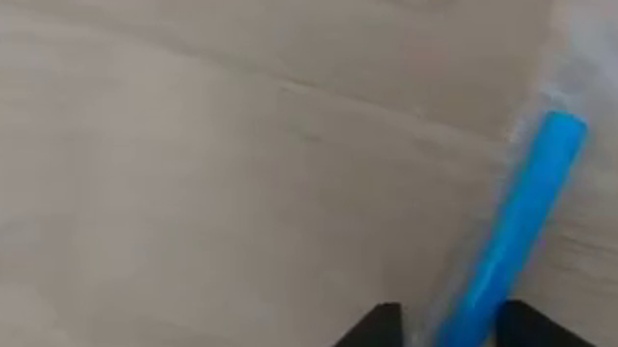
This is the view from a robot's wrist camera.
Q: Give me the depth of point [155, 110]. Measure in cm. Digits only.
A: 10.2
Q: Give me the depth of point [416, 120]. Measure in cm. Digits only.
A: 9.6
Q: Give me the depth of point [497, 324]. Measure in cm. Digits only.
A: 9.8
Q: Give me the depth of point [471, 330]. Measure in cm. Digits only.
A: 9.6
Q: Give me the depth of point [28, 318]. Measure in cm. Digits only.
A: 11.0
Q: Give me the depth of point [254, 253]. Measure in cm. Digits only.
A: 10.3
